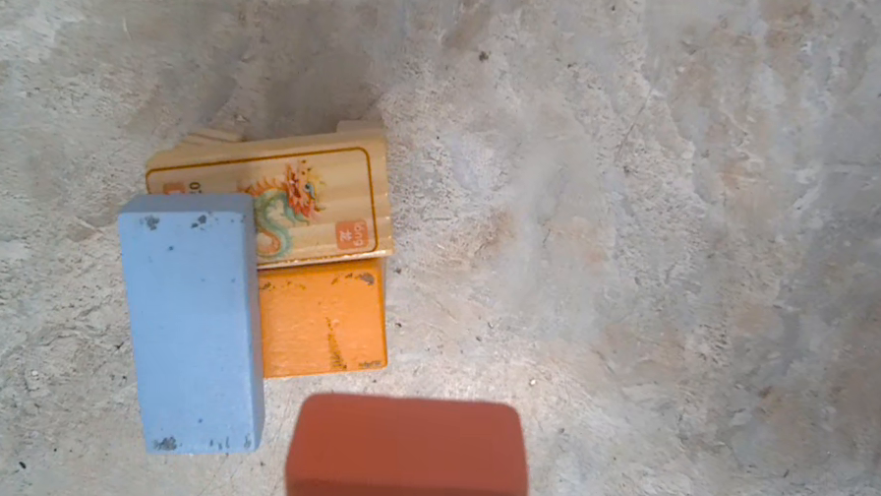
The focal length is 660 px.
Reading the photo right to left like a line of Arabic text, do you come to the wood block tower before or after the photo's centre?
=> After
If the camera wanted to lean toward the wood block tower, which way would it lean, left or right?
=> Left
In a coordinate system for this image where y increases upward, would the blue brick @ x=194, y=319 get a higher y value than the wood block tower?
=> No
